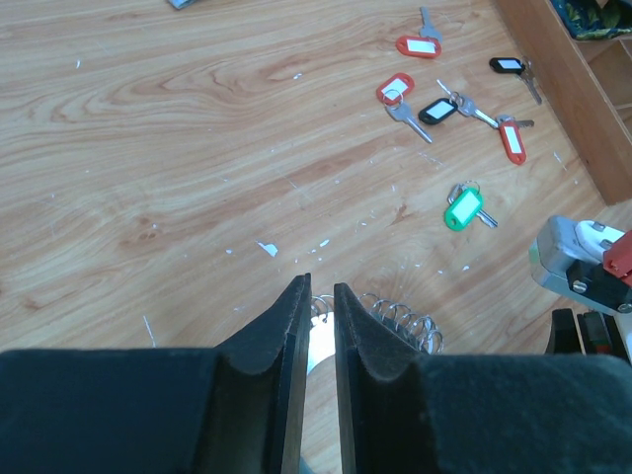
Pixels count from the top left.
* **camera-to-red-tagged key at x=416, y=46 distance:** 0.387 m
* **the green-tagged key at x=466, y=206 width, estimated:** 0.022 m
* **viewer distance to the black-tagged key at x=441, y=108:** 0.368 m
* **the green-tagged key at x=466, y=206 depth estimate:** 0.337 m
